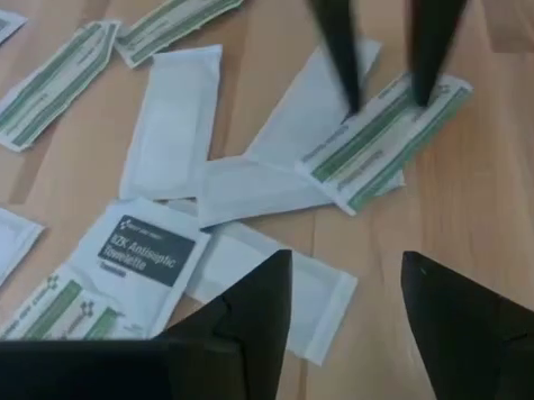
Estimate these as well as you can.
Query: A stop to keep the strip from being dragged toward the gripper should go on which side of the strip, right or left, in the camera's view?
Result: right
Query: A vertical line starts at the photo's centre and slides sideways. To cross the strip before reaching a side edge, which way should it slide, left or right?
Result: left
